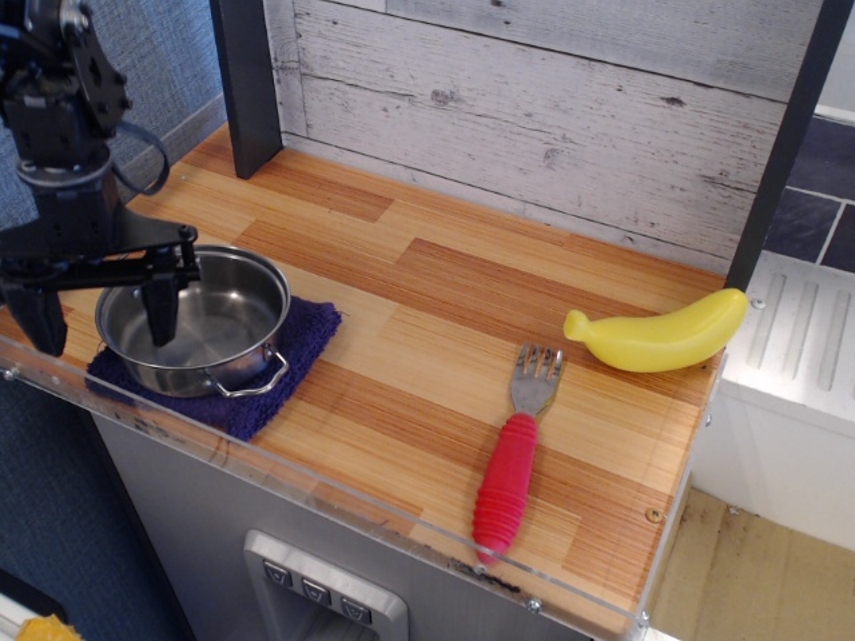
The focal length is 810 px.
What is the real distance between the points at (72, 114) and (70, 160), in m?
0.02
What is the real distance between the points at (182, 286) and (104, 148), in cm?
7.8
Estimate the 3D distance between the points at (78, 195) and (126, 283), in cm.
5.9
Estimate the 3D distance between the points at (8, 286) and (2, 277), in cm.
1.3
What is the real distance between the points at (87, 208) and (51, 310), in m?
0.08
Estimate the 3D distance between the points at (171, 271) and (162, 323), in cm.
3.4
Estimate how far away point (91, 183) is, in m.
0.35
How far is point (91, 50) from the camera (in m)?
0.33
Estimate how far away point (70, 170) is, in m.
0.35
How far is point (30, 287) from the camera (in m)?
0.39
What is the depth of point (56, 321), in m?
0.42
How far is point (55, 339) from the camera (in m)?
0.41
